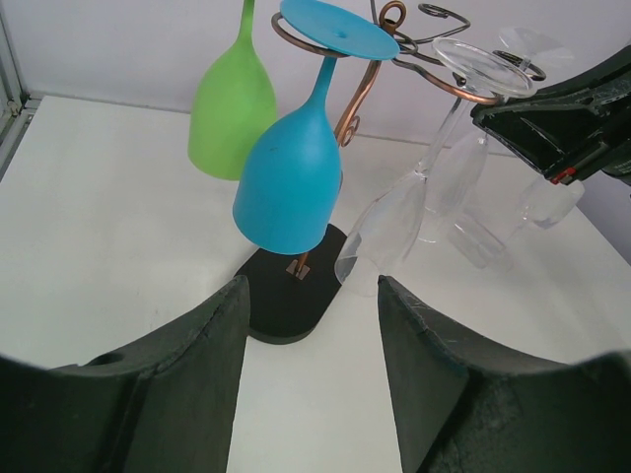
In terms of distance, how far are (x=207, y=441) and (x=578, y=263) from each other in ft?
2.738

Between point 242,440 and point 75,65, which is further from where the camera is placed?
point 75,65

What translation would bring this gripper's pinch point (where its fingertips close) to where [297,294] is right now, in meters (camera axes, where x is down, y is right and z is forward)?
(0.053, -0.024, 0.337)

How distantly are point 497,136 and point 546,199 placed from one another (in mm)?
302

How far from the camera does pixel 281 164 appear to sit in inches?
10.64

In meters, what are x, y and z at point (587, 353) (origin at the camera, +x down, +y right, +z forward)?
(0.177, 0.410, 0.579)

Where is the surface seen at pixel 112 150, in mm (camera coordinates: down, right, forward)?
(-136, -322, 596)

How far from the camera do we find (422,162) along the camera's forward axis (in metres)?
0.294

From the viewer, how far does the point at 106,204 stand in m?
0.520

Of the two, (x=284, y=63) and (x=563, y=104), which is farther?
(x=284, y=63)

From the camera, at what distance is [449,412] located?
0.229ft

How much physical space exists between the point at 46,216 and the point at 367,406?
0.458 meters

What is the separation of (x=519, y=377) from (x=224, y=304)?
0.083 meters

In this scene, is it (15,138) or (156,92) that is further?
(156,92)

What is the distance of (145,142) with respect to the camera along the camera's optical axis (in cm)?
63.1

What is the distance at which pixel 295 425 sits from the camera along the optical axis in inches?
15.55

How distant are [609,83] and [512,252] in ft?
1.514

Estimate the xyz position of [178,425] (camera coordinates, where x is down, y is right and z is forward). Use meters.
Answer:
(0.036, -0.027, 0.073)

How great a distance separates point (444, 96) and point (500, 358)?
2.849 ft

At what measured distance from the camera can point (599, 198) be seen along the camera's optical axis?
89.5 cm

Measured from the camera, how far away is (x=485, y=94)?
0.227 m

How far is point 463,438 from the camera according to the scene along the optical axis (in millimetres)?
66

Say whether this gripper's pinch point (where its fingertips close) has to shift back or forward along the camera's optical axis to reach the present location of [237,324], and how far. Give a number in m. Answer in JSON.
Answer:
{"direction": "back", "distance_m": 0.024}

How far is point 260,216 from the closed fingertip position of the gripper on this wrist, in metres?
0.156

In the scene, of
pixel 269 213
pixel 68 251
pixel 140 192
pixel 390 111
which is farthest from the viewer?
pixel 390 111

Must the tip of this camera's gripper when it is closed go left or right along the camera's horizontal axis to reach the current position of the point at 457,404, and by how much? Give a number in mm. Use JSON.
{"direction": "right", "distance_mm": 26}

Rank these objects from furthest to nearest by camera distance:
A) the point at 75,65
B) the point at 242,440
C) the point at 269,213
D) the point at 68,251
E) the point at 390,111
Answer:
the point at 390,111 → the point at 75,65 → the point at 68,251 → the point at 242,440 → the point at 269,213
